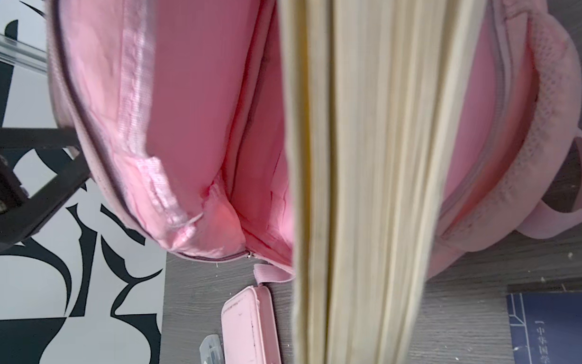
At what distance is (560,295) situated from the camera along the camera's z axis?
162 millimetres

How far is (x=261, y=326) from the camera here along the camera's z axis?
374mm

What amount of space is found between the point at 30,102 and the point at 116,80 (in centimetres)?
75.9

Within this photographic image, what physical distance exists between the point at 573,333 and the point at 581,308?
0.015 meters

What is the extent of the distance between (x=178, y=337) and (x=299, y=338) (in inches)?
26.09

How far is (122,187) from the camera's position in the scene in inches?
7.73

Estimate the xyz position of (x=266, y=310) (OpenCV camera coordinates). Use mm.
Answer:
(-29, 150, 388)

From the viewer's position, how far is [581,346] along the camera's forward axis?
0.149 m

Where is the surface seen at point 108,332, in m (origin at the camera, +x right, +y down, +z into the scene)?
(-0.376, 0.300, 0.703)

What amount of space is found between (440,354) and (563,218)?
0.128 metres

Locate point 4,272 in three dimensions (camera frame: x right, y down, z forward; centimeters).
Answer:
(-50.9, 15.9, 64.4)

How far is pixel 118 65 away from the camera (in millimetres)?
145

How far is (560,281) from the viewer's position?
0.564 ft

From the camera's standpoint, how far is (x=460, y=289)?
22.0 centimetres

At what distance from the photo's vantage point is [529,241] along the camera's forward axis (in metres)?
0.190

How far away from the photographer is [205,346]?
492 mm

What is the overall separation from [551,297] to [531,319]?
0.061 feet
